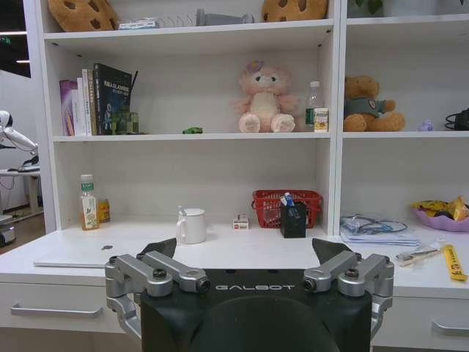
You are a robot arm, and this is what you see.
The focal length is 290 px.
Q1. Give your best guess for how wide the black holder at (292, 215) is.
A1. about 8.1 cm

